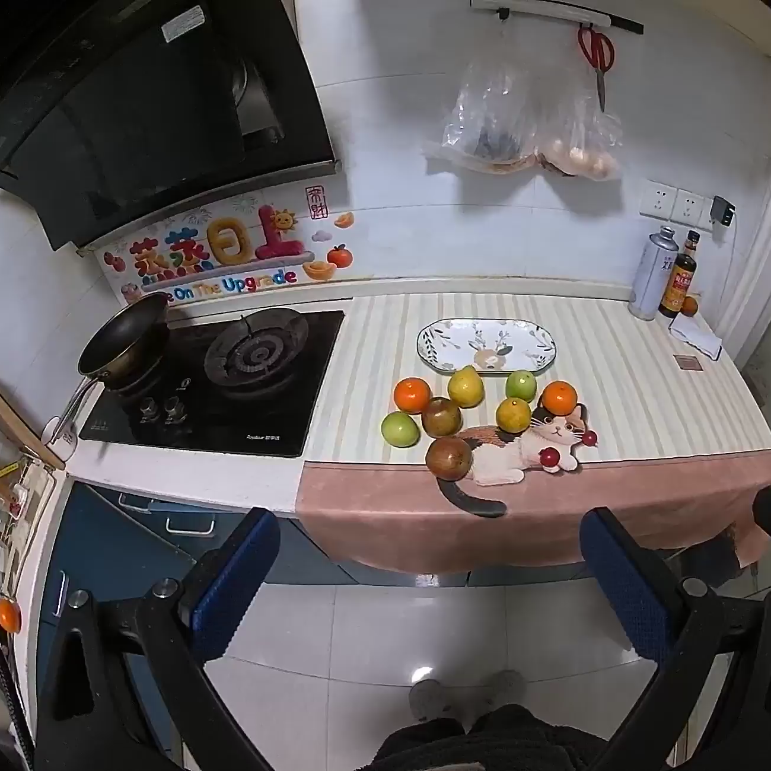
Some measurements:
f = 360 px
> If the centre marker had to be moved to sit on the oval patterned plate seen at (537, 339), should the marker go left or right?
Right.
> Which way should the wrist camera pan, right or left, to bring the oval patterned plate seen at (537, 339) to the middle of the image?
Right.
